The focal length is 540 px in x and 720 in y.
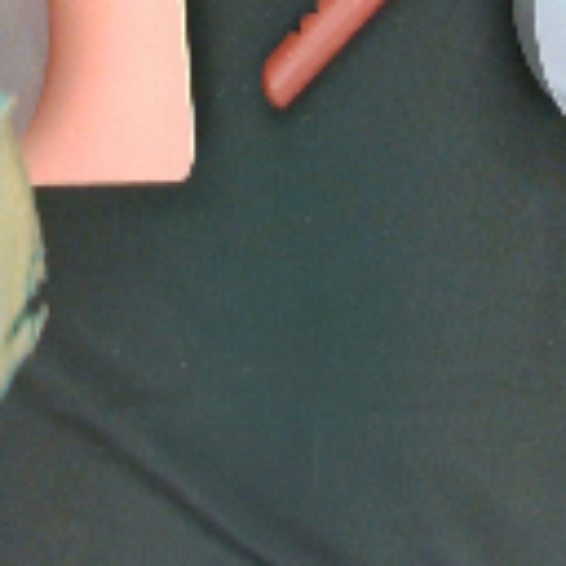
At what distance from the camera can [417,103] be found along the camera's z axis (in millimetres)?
297

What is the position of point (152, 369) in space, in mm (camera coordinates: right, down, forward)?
(-81, 38, 339)

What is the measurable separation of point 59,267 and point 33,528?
5.92 inches

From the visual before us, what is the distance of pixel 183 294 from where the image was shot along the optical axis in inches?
12.79

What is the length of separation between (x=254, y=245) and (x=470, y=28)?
0.479 ft

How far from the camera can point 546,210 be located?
32.0cm

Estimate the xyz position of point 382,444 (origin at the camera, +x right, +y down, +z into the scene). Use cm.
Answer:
(6.8, 7.9, 36.5)

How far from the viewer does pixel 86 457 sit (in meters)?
0.357

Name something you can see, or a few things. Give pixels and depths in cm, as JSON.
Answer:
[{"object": "brown sausage", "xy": [320, 50], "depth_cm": 27.5}]

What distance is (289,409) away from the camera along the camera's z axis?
0.354 metres

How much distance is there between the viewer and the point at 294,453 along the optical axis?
14.35 inches

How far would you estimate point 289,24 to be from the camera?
282 millimetres

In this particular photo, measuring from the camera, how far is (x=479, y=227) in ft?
1.054

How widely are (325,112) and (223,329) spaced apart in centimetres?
11.6

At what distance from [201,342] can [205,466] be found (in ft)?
0.232
